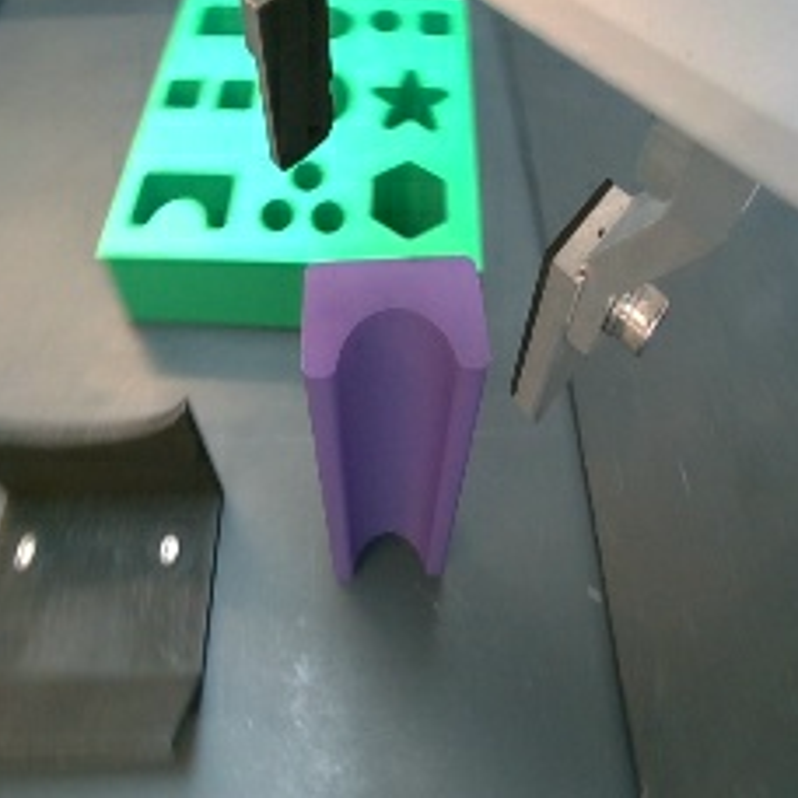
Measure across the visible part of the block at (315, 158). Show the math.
Actual size ≈ 22.7 cm
Edge pixels: (129, 154), (472, 162)
Size in pixels = √((472 - 129)² + (162 - 154)²) = 343 px
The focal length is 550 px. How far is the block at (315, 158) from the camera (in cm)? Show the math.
Distance from the camera = focal length × actual size / size in pixels = 550 × 22.7 / 343 = 36.4 cm
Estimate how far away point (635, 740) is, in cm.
25.0
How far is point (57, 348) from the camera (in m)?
0.353
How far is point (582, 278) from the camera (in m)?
0.108
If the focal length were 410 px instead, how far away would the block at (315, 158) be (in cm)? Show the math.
Distance from the camera = focal length × actual size / size in pixels = 410 × 22.7 / 343 = 27.1 cm
